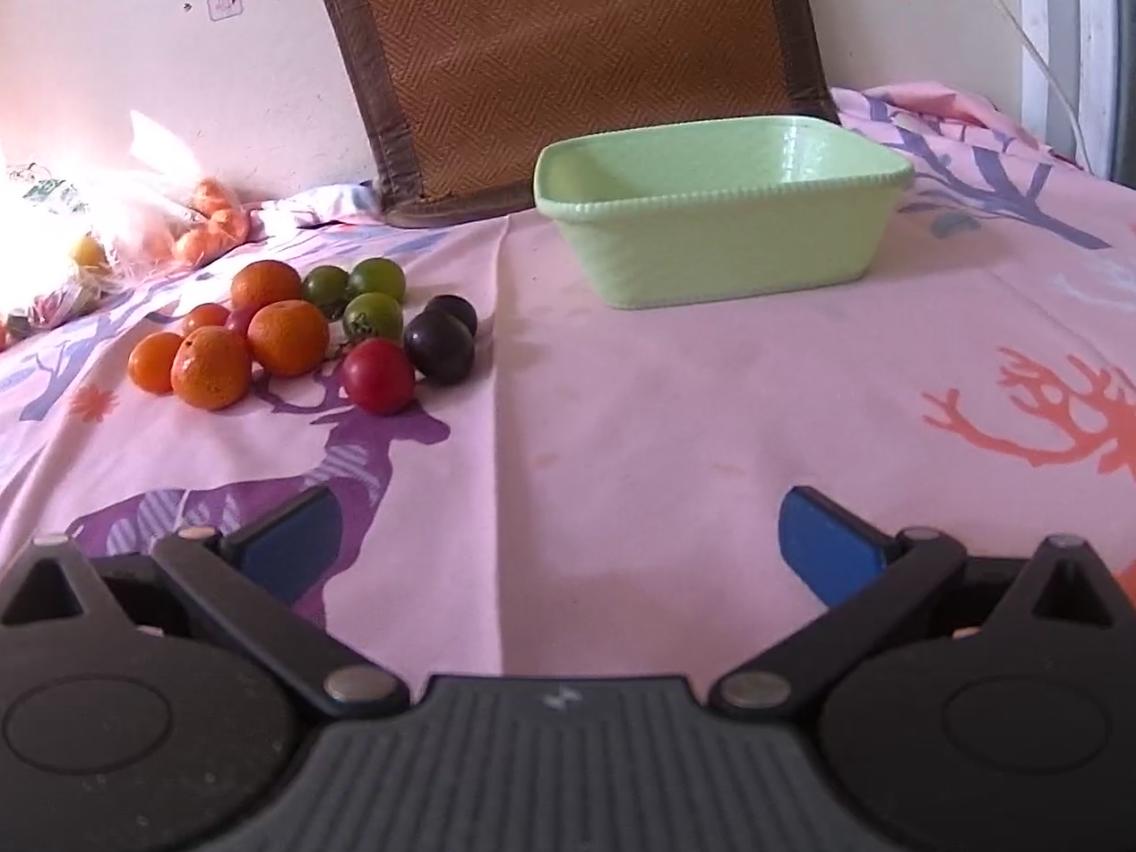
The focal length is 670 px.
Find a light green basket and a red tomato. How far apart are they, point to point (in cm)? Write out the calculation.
Light green basket: pixel (709, 210), depth ≈ 25.4 cm
Red tomato: pixel (375, 372), depth ≈ 24.2 cm
Gap in the image plane ≈ 14.1 cm
Depth gap = 25.4 − 24.2 = 1.2 cm
Straight-line distance = √(gap in the image plane² + depth gap²) = √(14.1² + 1.2²) = 14.2 cm
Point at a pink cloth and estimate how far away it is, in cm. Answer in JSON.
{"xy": [1047, 352], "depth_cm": 21.0}
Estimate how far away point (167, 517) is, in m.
0.206
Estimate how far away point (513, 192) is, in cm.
49.0
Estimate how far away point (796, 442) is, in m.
0.199
